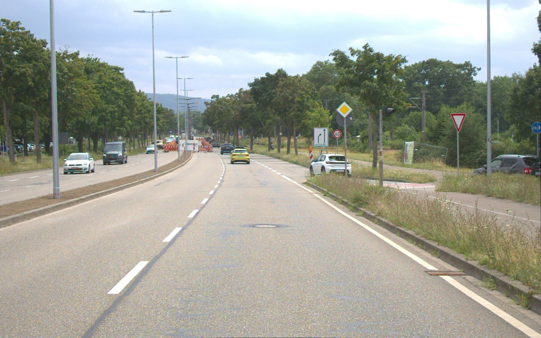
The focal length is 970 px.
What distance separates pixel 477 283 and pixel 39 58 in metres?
72.5

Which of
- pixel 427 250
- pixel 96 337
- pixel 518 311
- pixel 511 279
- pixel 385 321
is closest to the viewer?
pixel 96 337

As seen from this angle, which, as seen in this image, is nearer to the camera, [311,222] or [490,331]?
[490,331]

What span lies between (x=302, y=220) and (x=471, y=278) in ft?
31.9

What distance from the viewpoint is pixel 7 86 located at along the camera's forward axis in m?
76.8

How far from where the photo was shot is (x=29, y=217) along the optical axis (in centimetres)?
2023

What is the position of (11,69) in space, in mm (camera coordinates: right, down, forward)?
(-20563, -7641, 77220)

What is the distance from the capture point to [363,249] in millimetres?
15117

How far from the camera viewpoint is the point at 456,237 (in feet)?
47.0

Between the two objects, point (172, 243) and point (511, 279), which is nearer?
point (511, 279)

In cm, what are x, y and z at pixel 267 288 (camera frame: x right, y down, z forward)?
(-2, 136, 1082)

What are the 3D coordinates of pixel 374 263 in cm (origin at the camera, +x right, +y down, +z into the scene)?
(146, 134, 1335)

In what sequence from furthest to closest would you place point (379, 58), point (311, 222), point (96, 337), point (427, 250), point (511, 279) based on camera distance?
1. point (379, 58)
2. point (311, 222)
3. point (427, 250)
4. point (511, 279)
5. point (96, 337)

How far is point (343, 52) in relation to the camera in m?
61.2

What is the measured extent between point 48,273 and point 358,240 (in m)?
6.55

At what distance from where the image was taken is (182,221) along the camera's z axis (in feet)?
68.2

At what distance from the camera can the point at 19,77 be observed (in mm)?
77609

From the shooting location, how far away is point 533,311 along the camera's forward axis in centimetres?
928

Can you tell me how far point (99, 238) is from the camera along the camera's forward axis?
1675cm

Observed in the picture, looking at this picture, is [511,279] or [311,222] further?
[311,222]

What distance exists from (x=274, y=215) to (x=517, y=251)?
1225cm

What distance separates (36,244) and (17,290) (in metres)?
5.26

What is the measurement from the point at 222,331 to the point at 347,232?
1028 centimetres
